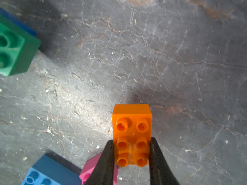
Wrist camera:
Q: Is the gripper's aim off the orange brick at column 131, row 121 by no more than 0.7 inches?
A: No.
